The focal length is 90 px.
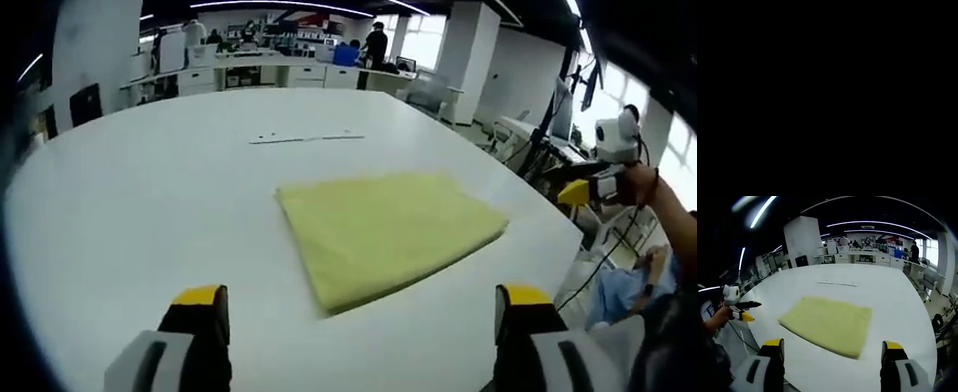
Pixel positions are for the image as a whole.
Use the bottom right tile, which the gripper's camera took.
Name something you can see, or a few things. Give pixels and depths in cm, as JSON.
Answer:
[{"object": "garment", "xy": [830, 323], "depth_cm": 31.2}]

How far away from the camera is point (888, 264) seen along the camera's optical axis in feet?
5.741

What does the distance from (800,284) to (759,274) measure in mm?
5551

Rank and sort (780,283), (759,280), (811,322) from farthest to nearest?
1. (759,280)
2. (780,283)
3. (811,322)

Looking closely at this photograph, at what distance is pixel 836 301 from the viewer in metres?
0.413

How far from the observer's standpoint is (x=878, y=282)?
1.670 feet

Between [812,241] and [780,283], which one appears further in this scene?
[812,241]

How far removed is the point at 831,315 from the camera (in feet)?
1.121

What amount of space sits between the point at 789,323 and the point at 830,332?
0.192 m

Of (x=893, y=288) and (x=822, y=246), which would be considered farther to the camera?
(x=822, y=246)

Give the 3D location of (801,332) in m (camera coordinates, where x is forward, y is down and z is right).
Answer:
(0.292, 0.120, -0.113)

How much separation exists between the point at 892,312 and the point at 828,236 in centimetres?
671.1

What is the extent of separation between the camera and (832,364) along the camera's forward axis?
0.191m

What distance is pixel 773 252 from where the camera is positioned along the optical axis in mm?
4178

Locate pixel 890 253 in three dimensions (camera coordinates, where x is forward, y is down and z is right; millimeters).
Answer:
(1890, -1451, 1797)

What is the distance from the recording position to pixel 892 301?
34.9 centimetres

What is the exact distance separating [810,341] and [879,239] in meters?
6.324

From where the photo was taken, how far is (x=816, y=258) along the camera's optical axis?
276.3 cm
